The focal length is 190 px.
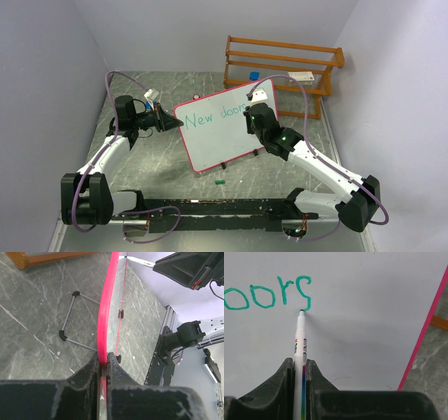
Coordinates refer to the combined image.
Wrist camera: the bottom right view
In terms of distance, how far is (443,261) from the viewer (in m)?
0.18

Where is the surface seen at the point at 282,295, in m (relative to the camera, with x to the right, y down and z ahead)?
(-0.048, -0.036, 0.167)

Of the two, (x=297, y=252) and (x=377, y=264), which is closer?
(x=297, y=252)

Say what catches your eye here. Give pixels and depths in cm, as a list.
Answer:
- white marker (300, 336): 15.8 cm

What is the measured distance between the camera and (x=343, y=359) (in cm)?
23.3

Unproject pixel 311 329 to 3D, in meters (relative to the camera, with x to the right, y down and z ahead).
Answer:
(-0.026, -0.006, 0.199)

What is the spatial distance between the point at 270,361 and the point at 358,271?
138 mm

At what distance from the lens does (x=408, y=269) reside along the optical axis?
0.576ft

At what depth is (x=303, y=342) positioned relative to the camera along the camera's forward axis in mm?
155

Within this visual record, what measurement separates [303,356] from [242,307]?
0.258ft

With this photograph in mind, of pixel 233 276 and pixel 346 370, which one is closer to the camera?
pixel 233 276

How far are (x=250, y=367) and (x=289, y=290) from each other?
11.4 cm

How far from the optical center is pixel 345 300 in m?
0.18

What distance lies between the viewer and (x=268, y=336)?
0.642ft

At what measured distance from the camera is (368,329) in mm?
209

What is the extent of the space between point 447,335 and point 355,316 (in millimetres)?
302

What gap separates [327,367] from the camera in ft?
0.78

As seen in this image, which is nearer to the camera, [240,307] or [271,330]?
[240,307]
